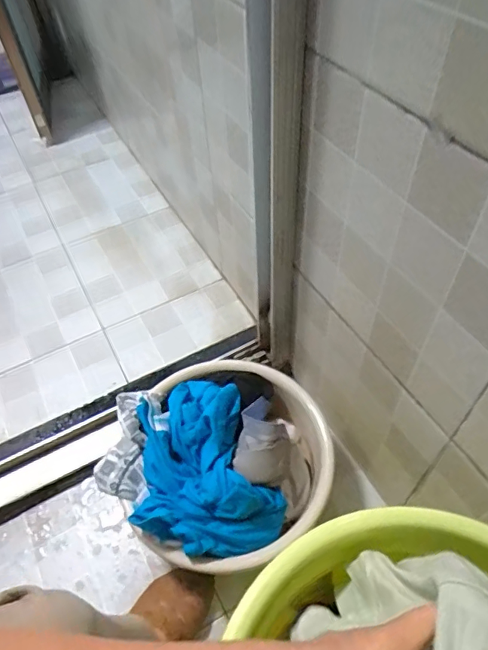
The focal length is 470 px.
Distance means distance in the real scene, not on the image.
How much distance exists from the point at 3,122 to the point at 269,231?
118.0 cm

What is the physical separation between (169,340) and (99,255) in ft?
0.878

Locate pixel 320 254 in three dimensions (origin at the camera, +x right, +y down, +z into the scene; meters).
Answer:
(0.101, -0.094, 0.628)

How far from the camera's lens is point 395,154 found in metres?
0.421

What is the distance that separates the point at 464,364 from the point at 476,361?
0.057 ft

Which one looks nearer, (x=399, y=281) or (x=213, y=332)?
(x=399, y=281)

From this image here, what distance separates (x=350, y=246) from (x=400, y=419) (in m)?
0.231

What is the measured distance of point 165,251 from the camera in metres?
1.071

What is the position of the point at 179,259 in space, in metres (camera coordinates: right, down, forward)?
(-0.146, -0.149, 1.076)

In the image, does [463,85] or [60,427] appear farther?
[60,427]

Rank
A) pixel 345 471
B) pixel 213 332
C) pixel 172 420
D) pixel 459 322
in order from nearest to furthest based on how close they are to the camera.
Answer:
pixel 459 322 < pixel 172 420 < pixel 345 471 < pixel 213 332

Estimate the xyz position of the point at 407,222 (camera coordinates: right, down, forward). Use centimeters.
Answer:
(15.5, -9.7, 44.9)

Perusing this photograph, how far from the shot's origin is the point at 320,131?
0.508m

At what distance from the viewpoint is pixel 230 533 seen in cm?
62.5

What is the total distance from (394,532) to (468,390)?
15.5cm

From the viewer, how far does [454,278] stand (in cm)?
42.1

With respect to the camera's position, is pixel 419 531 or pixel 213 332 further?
pixel 213 332

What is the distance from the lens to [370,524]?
447 millimetres

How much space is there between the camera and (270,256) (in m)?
0.725

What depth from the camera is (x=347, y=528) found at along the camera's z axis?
0.446 metres

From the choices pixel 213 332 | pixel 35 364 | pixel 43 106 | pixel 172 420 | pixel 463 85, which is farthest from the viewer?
pixel 43 106

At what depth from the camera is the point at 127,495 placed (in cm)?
67.9

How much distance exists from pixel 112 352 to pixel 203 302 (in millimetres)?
227
